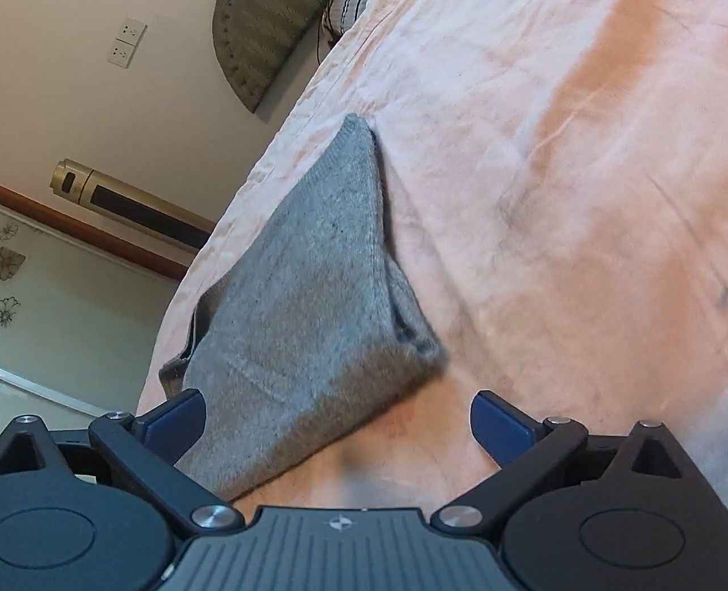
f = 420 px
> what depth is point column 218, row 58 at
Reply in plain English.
1123 mm from the camera.
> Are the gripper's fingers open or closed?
The gripper's fingers are open, with a wide gap between them.
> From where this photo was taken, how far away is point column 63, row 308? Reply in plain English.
The camera is 1153 mm from point column 63, row 308.
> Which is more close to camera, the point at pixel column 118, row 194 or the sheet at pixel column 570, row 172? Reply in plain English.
Going with the sheet.
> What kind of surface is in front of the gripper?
A bed with pinkish fabric
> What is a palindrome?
A palindrome is a word or phrase that reads the same forwards and backwards, such as "level".
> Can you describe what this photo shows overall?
A dark two-fingered gripper reaches toward a grey knitted piece of clothing lying on pale pink-orange bedding. The view is tilted, with a wall, a power outlet plate and a long gold-and-black object in the background.
